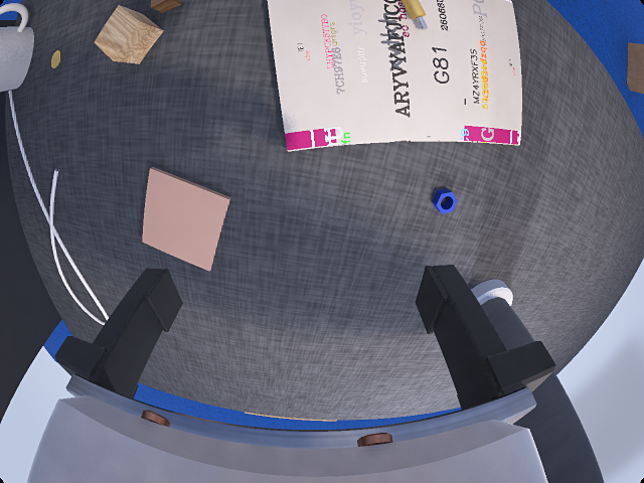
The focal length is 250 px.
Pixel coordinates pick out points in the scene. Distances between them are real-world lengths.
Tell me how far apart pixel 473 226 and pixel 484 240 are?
2.8cm

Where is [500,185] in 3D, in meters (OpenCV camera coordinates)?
(0.179, -0.056, 0.200)

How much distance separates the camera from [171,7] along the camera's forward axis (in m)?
0.11

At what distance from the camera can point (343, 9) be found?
0.12 meters

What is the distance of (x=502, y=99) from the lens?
14.8cm

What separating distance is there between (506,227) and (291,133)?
0.800 feet

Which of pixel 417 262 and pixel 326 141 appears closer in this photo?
pixel 326 141

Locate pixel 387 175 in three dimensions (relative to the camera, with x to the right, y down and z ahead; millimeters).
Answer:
(54, -54, 196)

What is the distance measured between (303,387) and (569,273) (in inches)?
19.72

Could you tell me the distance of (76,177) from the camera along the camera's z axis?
0.568 feet

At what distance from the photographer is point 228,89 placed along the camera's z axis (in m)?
0.15

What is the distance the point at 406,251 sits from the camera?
0.23 m

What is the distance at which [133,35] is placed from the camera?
0.319 ft

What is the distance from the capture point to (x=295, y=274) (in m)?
0.24

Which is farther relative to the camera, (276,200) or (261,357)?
(261,357)

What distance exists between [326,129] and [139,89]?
16.9 cm

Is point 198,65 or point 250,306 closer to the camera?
point 198,65
